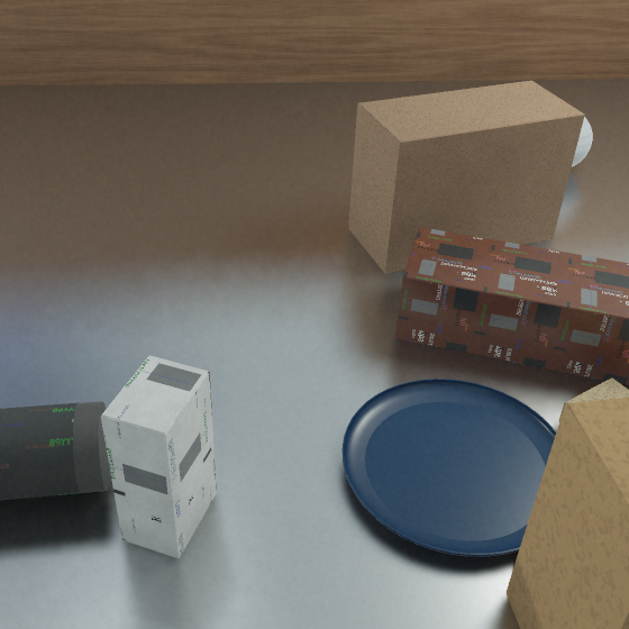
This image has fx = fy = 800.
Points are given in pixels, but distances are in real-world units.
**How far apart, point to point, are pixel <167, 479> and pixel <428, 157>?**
~360 millimeters.

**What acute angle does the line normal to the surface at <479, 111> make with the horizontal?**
~90°.

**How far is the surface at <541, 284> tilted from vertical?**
~90°.

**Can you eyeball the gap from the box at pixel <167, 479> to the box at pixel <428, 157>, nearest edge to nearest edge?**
~284 millimeters.

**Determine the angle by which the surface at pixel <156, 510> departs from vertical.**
~0°.

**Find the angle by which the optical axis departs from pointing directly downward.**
~52°.

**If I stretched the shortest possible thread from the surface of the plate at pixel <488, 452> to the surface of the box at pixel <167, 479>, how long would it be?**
~83 millimeters.

